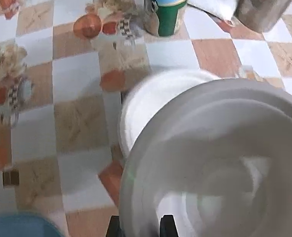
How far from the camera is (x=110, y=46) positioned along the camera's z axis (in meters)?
0.302

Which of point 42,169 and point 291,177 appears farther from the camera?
point 42,169

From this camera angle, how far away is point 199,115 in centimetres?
12.3

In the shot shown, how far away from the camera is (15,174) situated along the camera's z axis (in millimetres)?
243

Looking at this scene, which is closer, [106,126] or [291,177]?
[291,177]

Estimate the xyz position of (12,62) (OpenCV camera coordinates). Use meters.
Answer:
(-0.190, -0.089, 0.293)

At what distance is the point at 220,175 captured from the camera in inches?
5.59

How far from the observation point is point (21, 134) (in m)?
0.259

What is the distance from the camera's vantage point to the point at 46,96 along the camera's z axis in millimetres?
276

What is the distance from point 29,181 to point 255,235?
239 millimetres

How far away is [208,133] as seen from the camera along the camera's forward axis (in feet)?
0.432

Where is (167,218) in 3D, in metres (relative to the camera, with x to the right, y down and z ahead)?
(0.011, 0.048, 0.106)

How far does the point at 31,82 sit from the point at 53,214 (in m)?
0.172

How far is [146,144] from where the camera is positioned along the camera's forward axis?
0.364ft

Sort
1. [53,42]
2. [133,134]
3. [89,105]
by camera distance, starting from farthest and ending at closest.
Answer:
[53,42]
[89,105]
[133,134]

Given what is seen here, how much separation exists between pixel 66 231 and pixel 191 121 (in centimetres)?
19.4

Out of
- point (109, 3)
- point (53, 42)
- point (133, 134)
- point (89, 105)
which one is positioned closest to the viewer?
point (133, 134)

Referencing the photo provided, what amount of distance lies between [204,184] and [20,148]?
0.724 ft

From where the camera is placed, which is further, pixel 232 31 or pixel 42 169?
pixel 232 31

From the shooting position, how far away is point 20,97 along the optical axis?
27.5cm

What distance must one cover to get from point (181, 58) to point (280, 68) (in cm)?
15.3

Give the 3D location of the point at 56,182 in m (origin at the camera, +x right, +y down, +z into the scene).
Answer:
(-0.102, 0.069, 0.242)

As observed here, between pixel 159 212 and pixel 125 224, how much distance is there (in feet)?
0.100
